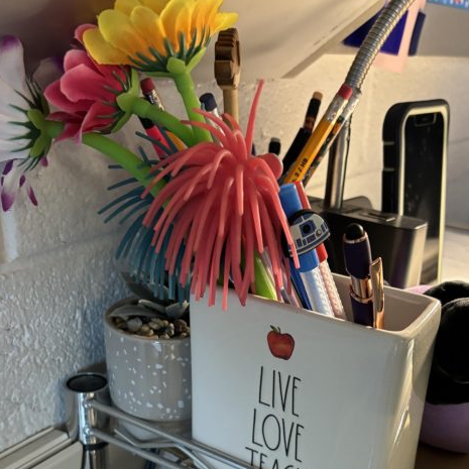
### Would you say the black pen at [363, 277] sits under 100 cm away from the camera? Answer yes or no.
yes

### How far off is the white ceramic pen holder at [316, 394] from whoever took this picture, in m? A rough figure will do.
Roughly 0.54 m.

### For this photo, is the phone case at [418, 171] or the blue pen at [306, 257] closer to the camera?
Should be the blue pen.

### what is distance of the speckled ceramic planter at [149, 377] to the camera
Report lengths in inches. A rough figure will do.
I'd estimate 24 in.

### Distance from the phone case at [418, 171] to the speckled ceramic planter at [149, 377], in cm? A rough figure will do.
Roughly 35 cm in a straight line.

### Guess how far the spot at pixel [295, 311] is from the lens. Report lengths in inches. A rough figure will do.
The camera is 21 in from the spot at pixel [295, 311].

